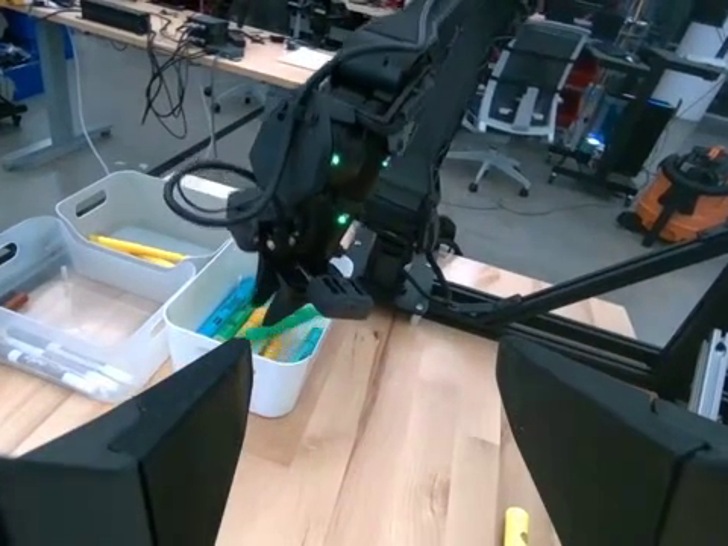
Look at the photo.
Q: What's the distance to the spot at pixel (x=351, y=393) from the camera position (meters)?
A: From where the picture was taken, the spot at pixel (x=351, y=393) is about 0.502 m away.
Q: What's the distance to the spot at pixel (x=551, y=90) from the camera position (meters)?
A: From where the picture was taken, the spot at pixel (x=551, y=90) is about 3.054 m away.
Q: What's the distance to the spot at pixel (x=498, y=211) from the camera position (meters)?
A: From where the picture was taken, the spot at pixel (x=498, y=211) is about 3.035 m away.
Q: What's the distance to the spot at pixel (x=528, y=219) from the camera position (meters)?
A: From where the picture was taken, the spot at pixel (x=528, y=219) is about 3.047 m away.
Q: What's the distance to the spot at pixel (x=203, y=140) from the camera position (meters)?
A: From where the picture was taken, the spot at pixel (x=203, y=140) is about 2.980 m away.
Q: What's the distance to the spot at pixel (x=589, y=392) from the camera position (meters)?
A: From where the picture was taken, the spot at pixel (x=589, y=392) is about 0.078 m away.
